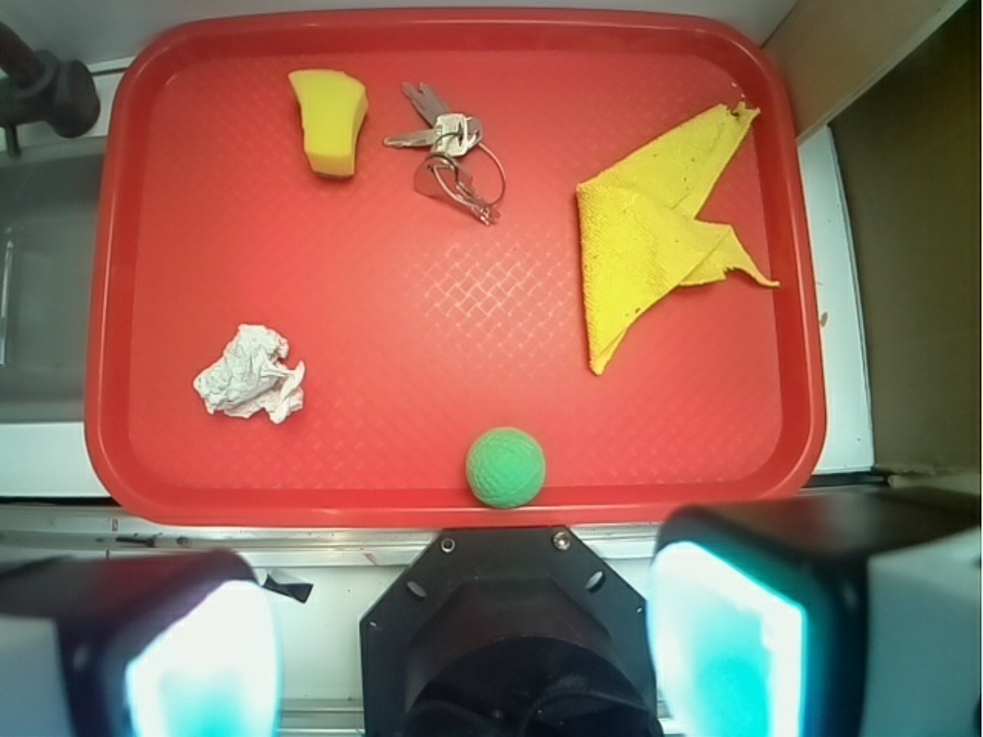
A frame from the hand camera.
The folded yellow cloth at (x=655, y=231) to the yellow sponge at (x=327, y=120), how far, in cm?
~21.9 centimetres
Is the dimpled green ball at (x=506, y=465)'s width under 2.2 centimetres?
Nope
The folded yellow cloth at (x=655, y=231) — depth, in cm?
~32.1 centimetres
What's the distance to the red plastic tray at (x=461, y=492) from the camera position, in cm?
~30.7 centimetres
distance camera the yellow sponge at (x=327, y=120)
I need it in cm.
~31.1 centimetres
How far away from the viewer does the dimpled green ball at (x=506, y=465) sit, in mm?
~283 millimetres
